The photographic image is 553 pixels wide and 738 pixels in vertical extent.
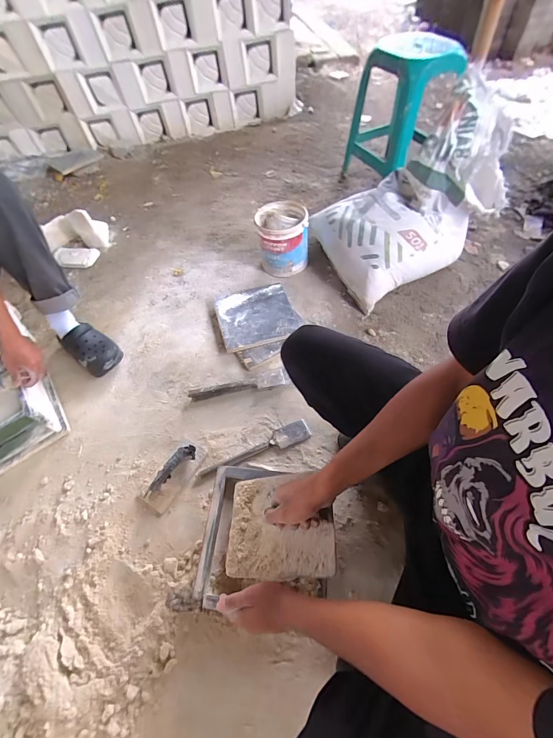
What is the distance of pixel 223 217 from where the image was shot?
4.456 feet

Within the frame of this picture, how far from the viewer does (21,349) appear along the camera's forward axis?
0.787 metres

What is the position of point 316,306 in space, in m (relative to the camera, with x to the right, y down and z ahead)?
(0.136, -0.215, 1.097)

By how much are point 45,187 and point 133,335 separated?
1198mm

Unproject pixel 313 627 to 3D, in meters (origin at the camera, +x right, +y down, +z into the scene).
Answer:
(0.047, 0.322, 0.398)

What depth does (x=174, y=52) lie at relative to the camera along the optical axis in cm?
143.5

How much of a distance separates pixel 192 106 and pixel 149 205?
2.231ft

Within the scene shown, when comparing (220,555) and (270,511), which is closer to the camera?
(270,511)

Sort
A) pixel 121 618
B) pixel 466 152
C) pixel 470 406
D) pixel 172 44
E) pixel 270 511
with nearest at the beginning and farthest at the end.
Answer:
pixel 470 406, pixel 270 511, pixel 121 618, pixel 466 152, pixel 172 44

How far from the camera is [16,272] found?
2.524ft

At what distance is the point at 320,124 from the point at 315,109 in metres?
0.184

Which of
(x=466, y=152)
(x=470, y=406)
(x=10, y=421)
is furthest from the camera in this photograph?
(x=466, y=152)

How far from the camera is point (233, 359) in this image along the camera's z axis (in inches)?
38.54

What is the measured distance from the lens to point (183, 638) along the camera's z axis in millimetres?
637

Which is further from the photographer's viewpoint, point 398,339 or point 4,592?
point 398,339

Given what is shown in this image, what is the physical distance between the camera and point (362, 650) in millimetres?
341

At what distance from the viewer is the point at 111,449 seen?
2.813 ft

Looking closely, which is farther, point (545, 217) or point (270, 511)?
point (545, 217)

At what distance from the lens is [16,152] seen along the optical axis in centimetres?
168.5

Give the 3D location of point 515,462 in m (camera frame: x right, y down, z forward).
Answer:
(0.177, 0.069, 0.237)

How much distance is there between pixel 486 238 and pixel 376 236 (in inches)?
23.85

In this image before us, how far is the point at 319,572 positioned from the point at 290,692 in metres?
0.293

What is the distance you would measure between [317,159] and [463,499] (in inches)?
72.60
